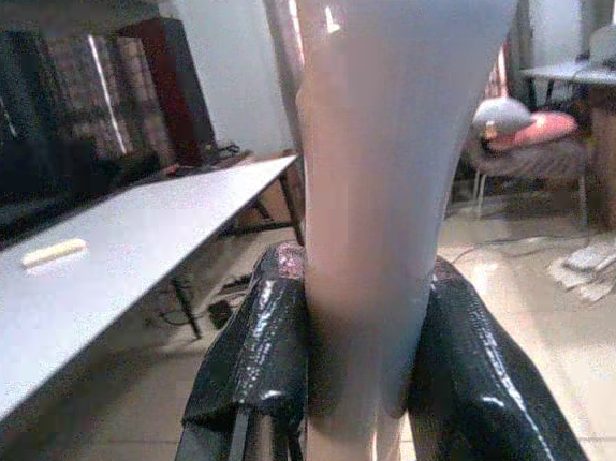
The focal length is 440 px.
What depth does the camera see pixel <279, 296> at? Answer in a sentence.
I'd say 7.1 cm.

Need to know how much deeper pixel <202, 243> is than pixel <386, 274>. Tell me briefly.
77.4 cm.

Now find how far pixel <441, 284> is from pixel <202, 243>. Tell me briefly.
78.8 cm

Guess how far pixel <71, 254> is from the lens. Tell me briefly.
About 94.6 cm.

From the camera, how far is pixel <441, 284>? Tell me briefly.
8.2 cm.

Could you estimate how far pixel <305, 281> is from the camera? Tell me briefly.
Roughly 7.3 cm from the viewpoint.

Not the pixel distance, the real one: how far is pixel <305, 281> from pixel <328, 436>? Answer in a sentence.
They're about 3.0 cm apart.

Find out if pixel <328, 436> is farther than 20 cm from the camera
Nope

